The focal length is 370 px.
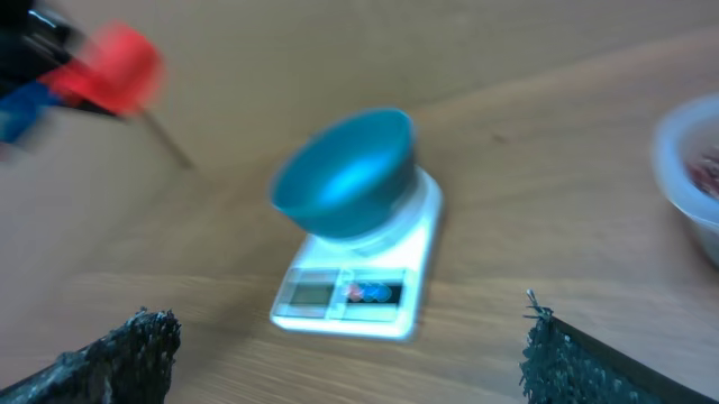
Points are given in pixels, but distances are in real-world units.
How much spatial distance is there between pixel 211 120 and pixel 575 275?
81.3 centimetres

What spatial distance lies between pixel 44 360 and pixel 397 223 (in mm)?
625

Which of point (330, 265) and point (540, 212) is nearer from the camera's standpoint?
point (540, 212)

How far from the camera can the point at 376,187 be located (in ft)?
1.051

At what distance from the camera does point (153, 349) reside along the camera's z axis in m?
0.084

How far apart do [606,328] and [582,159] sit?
18.4 centimetres

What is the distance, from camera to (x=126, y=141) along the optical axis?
920 millimetres

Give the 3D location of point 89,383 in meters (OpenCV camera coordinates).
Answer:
(-0.048, 0.033, 0.065)

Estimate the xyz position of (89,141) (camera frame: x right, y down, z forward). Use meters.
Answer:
(-0.634, -0.138, 0.857)

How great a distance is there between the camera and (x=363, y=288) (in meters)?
0.341

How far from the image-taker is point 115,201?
0.902m

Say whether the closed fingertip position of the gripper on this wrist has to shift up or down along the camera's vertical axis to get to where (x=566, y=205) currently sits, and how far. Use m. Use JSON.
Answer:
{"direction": "up", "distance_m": 0.030}

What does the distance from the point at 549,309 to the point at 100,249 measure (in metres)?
0.969

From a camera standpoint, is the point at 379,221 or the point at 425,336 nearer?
the point at 425,336

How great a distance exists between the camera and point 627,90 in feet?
1.329

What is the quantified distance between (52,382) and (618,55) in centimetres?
60.0

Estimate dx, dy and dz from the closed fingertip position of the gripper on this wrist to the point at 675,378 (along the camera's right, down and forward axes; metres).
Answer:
(0.179, 0.065, 0.108)

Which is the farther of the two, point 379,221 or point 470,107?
point 470,107

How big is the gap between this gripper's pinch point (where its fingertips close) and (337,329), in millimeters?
246

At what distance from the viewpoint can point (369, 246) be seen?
0.361 meters

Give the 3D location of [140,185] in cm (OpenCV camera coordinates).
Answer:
(-56.5, -3.8, 95.1)

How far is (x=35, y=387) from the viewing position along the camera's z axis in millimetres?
57

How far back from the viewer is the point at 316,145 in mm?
449

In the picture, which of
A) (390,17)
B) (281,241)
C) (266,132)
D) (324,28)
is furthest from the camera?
(266,132)

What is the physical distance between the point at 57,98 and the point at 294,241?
305 mm

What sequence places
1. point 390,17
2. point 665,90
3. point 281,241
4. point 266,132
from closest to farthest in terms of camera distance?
point 665,90 < point 281,241 < point 390,17 < point 266,132

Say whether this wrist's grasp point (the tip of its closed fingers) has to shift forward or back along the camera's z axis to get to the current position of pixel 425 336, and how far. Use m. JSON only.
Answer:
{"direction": "forward", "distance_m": 0.201}
